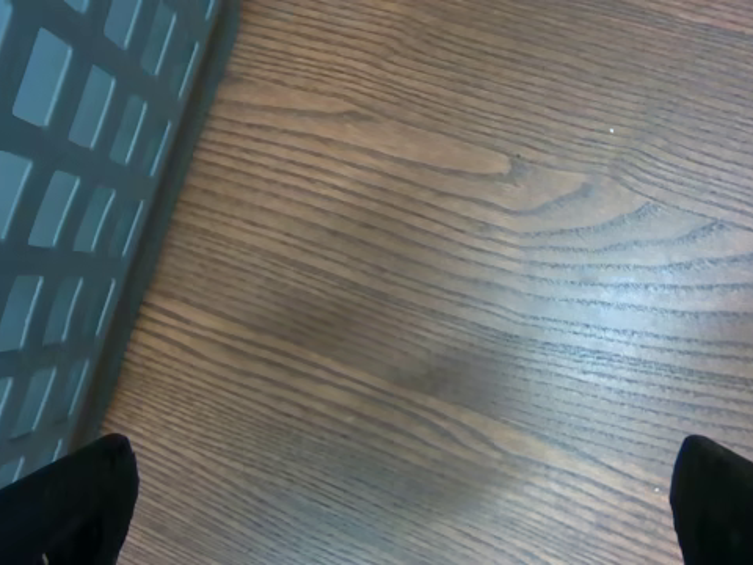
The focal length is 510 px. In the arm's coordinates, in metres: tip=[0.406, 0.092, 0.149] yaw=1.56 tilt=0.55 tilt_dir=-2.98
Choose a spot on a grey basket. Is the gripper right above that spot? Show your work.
Grey basket: pixel (54, 88)
Where the gripper would land: (428, 378)
Offset right in the image ≈ -0.107 m
Offset up in the image ≈ 0.096 m
Image right, in the arm's axes = (cos(yaw), sin(yaw)) = (cos(1.56), sin(1.56)) = (0.011, 1.000)
Image up, in the arm's axes = (-sin(yaw), cos(yaw)) = (-1.000, 0.011)
Move = offset right * image right + offset up * image up = -0.107 * (0.011, 1.000) + 0.096 * (-1.000, 0.011) = (-0.097, -0.106) m
Target = tip + move = (0.406, 0.092) + (-0.097, -0.106) = (0.309, -0.014) m
Length of the move = sqrt((-0.097)^2 + (-0.106)^2) = 0.144 m
Lined up (within 0.02 m)? 0.144 >= 0.02, so no
